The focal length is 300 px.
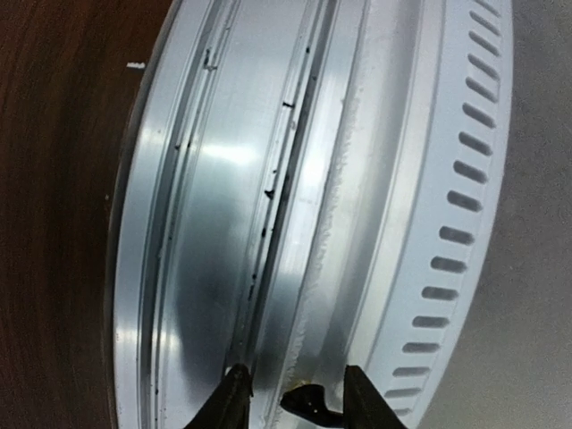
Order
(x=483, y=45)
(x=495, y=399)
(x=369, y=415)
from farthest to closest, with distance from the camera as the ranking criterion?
1. (x=495, y=399)
2. (x=483, y=45)
3. (x=369, y=415)

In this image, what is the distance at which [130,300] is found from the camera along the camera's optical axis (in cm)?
8.2

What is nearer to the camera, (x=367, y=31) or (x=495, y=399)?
(x=367, y=31)

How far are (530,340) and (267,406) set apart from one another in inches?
5.29

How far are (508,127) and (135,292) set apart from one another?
0.15m

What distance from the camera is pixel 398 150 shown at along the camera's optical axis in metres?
0.09

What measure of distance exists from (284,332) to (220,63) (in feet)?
0.28

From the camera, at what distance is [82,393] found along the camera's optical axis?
0.08 metres

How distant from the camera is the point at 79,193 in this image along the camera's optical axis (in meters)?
0.08

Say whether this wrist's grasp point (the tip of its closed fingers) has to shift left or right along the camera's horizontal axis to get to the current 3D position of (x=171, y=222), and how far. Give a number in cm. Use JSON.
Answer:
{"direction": "left", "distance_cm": 3.6}

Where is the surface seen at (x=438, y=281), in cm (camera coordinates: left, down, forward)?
(-5.2, 2.1, 9.8)

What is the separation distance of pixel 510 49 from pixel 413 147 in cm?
7.5

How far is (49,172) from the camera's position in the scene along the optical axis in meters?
0.07

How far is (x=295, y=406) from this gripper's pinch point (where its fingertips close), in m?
0.01

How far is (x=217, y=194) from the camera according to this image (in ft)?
0.27

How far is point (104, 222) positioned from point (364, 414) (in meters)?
0.09

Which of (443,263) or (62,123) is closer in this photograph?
(62,123)

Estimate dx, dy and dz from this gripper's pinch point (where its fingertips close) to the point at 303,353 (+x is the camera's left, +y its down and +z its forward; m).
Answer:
(-0.002, -0.010, 0.000)

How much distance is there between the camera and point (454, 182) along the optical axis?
9.4cm

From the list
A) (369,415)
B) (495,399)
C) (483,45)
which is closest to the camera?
(369,415)

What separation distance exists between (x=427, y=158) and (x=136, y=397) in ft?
0.43

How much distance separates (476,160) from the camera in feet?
0.31

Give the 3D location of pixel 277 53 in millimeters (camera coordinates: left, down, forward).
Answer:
(5, -51, 80)

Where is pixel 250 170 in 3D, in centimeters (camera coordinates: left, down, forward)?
(1.2, -1.5, 8.3)

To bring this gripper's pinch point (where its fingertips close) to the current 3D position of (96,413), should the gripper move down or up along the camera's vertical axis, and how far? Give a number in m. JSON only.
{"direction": "down", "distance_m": 0.023}

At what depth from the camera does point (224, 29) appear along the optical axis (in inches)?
3.00

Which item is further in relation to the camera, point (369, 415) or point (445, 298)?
point (445, 298)
